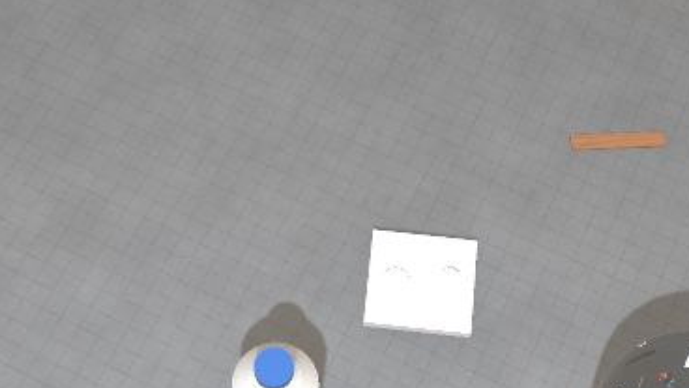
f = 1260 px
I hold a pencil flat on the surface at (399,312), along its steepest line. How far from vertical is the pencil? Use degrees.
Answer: 90
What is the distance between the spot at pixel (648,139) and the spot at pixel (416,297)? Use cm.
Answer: 27.9
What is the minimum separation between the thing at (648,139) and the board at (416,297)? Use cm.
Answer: 13.7
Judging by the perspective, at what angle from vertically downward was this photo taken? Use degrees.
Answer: 24
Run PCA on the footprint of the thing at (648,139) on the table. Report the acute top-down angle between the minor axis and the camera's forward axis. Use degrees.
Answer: 3
